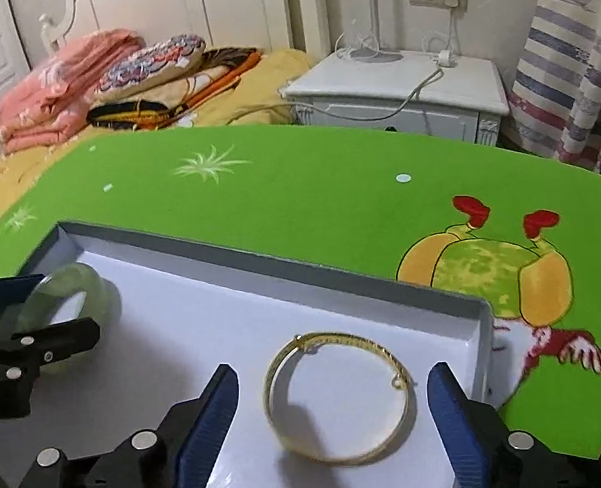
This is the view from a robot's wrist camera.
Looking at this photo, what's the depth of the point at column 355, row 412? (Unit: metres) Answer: 0.130 meters.
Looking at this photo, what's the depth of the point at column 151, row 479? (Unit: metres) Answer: 0.061 meters.
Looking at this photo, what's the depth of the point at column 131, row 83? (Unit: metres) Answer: 0.841 meters.
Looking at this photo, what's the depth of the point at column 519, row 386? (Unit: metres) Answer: 0.124 meters.
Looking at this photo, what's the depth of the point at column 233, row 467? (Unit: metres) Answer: 0.122 meters.
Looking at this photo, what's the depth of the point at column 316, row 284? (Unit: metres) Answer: 0.157 meters.
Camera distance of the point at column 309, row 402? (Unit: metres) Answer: 0.137 meters.
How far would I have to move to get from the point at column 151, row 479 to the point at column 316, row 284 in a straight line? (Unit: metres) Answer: 0.110 meters.
